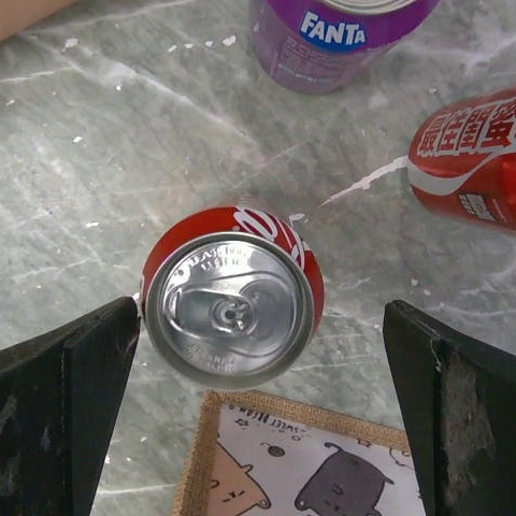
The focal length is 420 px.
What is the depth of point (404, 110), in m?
0.24
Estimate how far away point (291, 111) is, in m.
0.23
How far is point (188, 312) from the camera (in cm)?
13.4
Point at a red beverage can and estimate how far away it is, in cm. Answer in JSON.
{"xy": [231, 306], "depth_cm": 13.5}
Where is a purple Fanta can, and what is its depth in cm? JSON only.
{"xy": [313, 43], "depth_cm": 13.5}
